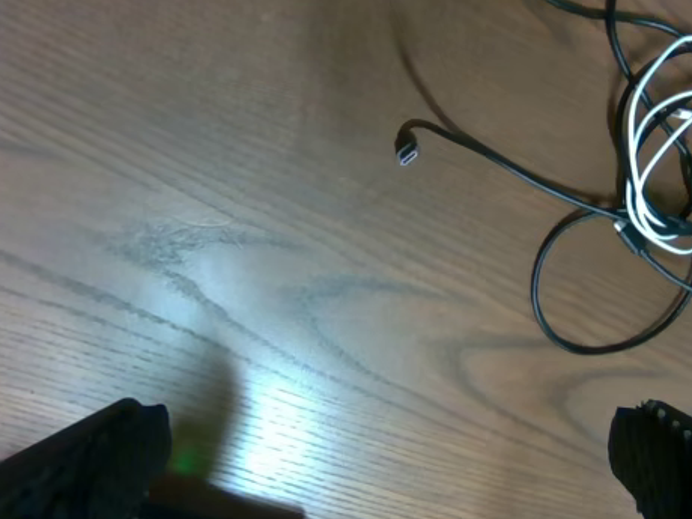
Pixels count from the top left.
Along the camera's viewing axis, the spot at (42, 88) is 0.283 meters out.
Measured from the camera, the spot at (525, 354) is 0.349 meters away.
In camera coordinates, the spot at (440, 277) has a depth of 0.329 meters.
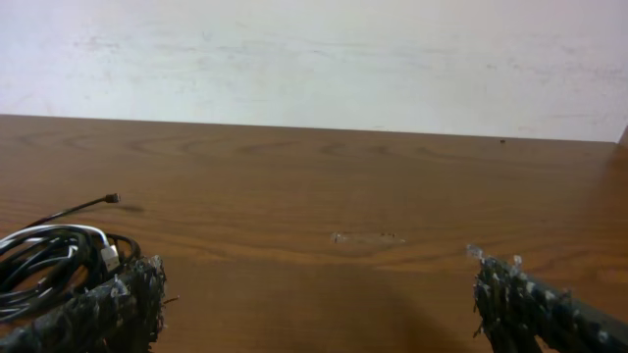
Along the camera's viewing axis, the spot at (377, 274) is 0.316 meters out.
Measured from the camera, the spot at (325, 275) is 0.314 meters away.
In camera coordinates, the spot at (601, 75) has a depth of 0.545 meters.
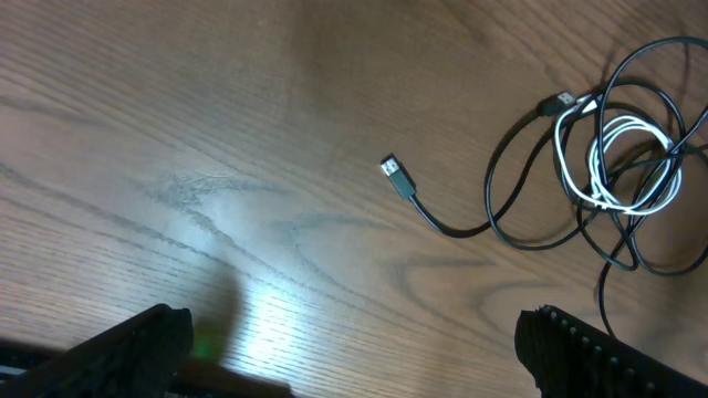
Along the camera's viewing axis, the spot at (232, 335) is 0.332 meters out.
Measured from the camera, the spot at (550, 226) is 0.369 meters away.
In camera coordinates, the spot at (430, 50) has a depth of 0.306 meters.
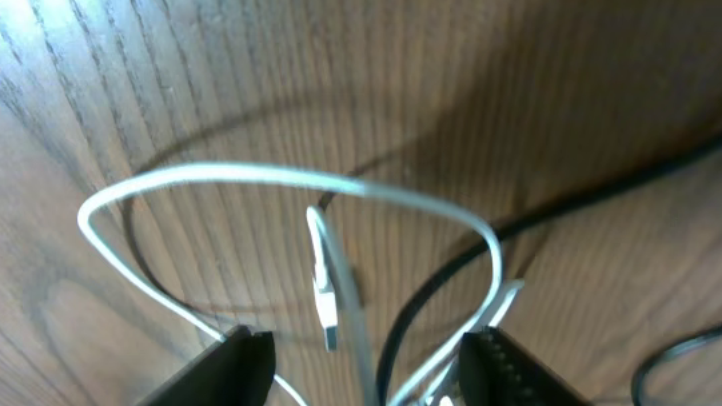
Along the camera's viewing axis, the spot at (406, 245) is 0.150 meters out.
Measured from the camera, the spot at (199, 172) is 0.130 meters away.
In camera coordinates, the spot at (304, 391) has a depth of 0.228 meters.
